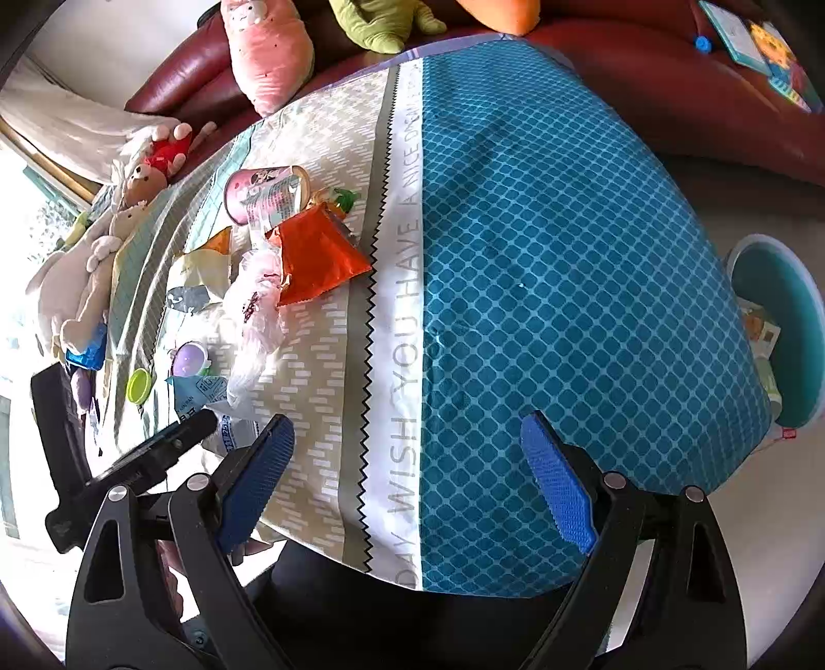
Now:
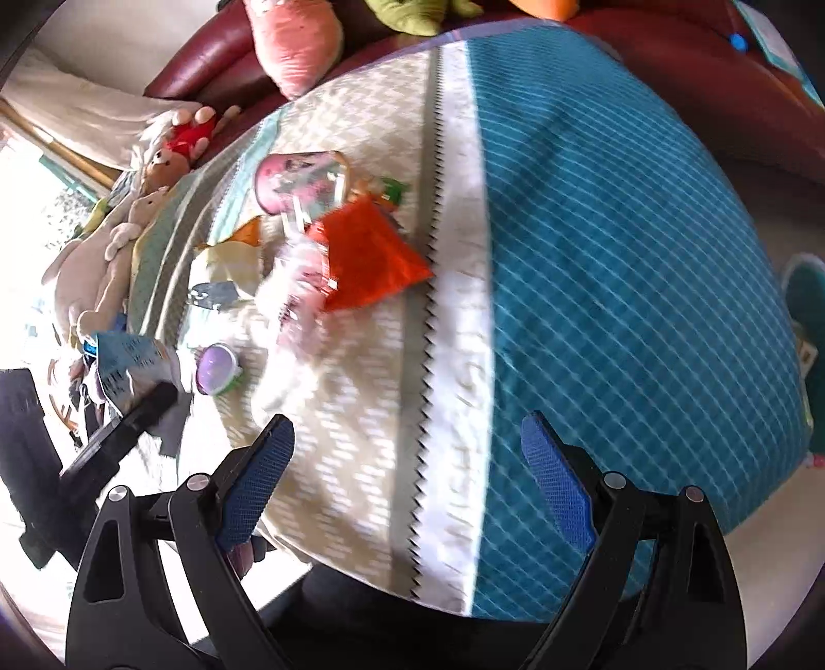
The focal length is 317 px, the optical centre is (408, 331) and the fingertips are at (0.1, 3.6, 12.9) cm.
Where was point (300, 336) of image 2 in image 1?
[264, 327]
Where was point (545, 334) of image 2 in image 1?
[473, 315]
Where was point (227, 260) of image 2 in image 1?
[200, 266]
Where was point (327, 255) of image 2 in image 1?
[282, 256]
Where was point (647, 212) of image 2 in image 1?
[577, 204]
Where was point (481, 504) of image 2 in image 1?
[418, 470]
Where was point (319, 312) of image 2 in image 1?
[278, 305]
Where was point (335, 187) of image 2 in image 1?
[294, 198]
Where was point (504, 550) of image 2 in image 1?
[443, 515]
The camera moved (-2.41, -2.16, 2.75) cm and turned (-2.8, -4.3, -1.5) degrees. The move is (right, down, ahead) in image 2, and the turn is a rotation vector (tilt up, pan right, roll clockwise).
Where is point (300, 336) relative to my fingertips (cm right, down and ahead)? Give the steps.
Same point in image 1: (264, 327)
Lens distortion: small
Corrected for the turn = (264, 327) rotated by (2.8, 4.3, 1.5) degrees = (292, 308)
Shift in y = 308 - 336 = -28 px
Pixels from centre = 308 - 331 = -23 px
Depth = (focal length · move down - pixels from centre · move ahead) / shift = (317 · (-2.16) - (-23) · 2.75) / (-28) = (-684.72 - (-63.25)) / (-28) = -621.47 / (-28) = 22.2 cm
Right of the camera ≈ -7.9 cm
Down from the camera ≈ 0.4 cm
Offset = (right, down, depth) - fingertips = (-7.9, 0.4, 22.2) - (0.1, 3.6, 12.9) = (-8.0, -3.2, 9.3) cm
Between the fingers? no
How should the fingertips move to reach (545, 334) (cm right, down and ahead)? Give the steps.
Same point in image 1: (473, 315)
Lens distortion: too large to triangulate
Depth by eye ≈ 18.0 cm
Right of the camera ≈ 8.3 cm
Down from the camera ≈ 0.2 cm
Offset = (right, down, depth) - fingertips = (8.3, 0.2, 18.0) - (0.1, 3.6, 12.9) = (8.2, -3.4, 5.1) cm
Between the fingers? no
